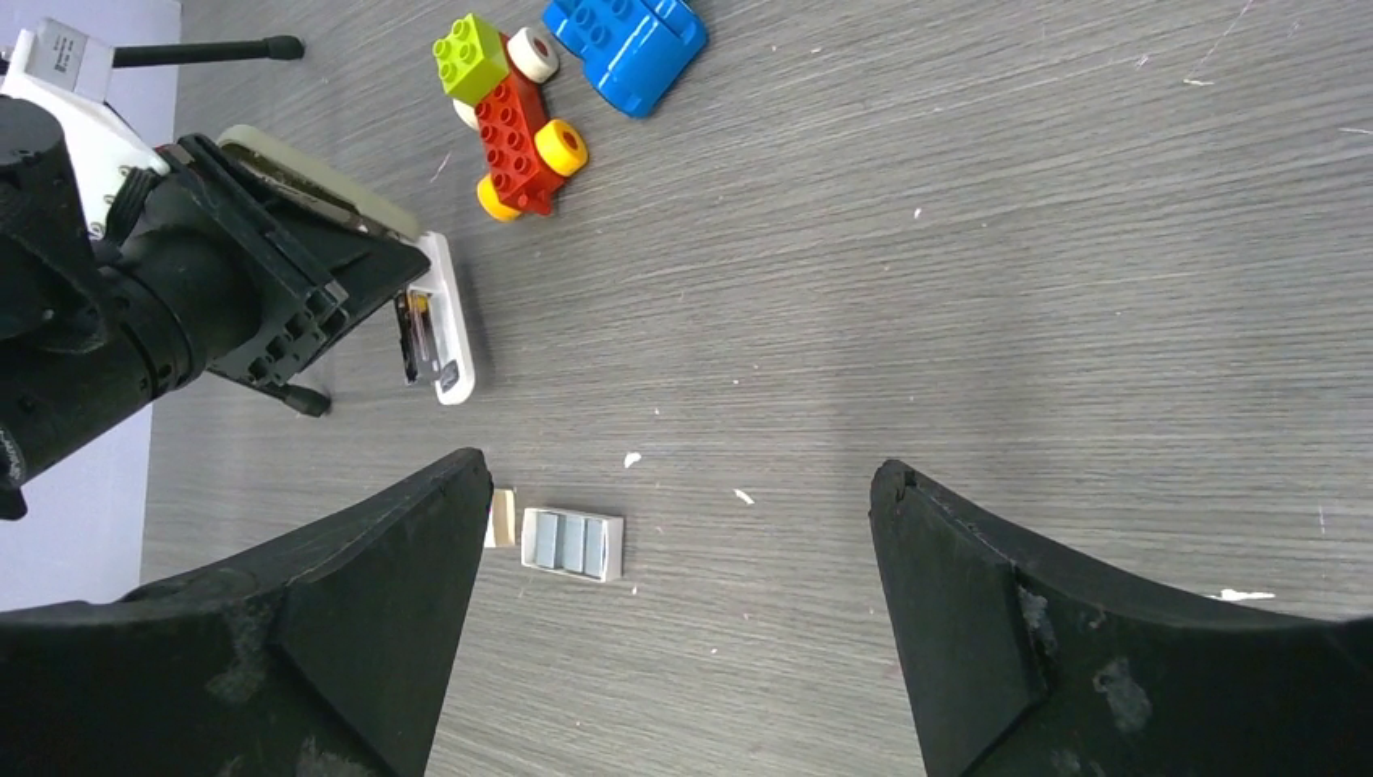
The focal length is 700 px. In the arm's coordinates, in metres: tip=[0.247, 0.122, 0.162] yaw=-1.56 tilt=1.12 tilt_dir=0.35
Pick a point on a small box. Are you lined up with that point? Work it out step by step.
Small box: at (556, 530)
Where the gripper would land if lowered straight down: (902, 478)
Error right in the picture ≈ -0.169 m
Error up in the picture ≈ -0.024 m
Picture right, in the arm's axes = (cos(yaw), sin(yaw)) = (cos(-1.56), sin(-1.56)) = (0.011, -1.000)
Picture up, in the arm's axes = (-sin(yaw), cos(yaw)) = (1.000, 0.011)
Move = error right × picture right + error up × picture up = -0.169 × (0.011, -1.000) + (-0.024) × (1.000, 0.011) = (-0.026, 0.169) m
New position = tip + move = (0.247, 0.122) + (-0.026, 0.169) = (0.221, 0.291) m
Length of the move = √((-0.026)² + 0.169²) = 0.171 m
Lined up (within 0.02 m)? 0.171 ≥ 0.02, so no
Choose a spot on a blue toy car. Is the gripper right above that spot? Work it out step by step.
Blue toy car: at (637, 39)
Where the gripper would land if lowered straight down: (902, 478)
Error right in the picture ≈ -0.099 m
Error up in the picture ≈ 0.198 m
Picture right, in the arm's axes = (cos(yaw), sin(yaw)) = (cos(-1.56), sin(-1.56)) = (0.011, -1.000)
Picture up, in the arm's axes = (-sin(yaw), cos(yaw)) = (1.000, 0.011)
Move = error right × picture right + error up × picture up = -0.099 × (0.011, -1.000) + 0.198 × (1.000, 0.011) = (0.197, 0.101) m
New position = tip + move = (0.247, 0.122) + (0.197, 0.101) = (0.444, 0.223) m
Length of the move = √(0.197² + 0.101²) = 0.221 m
Lined up (within 0.02 m)? 0.221 ≥ 0.02, so no
